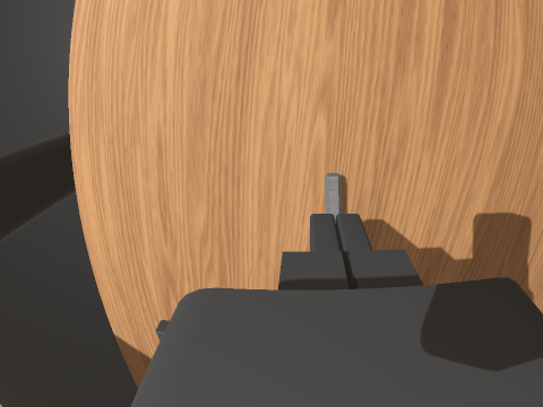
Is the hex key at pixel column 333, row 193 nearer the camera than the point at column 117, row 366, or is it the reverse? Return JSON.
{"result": "hex key at pixel column 333, row 193"}
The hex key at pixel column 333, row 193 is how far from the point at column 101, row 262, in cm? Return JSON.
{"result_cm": 18}
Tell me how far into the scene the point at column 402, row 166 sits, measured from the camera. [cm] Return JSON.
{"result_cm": 16}
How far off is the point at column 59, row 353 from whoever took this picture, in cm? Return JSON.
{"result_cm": 144}
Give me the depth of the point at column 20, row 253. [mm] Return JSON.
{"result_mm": 1144}
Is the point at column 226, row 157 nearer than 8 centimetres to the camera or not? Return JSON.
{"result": false}
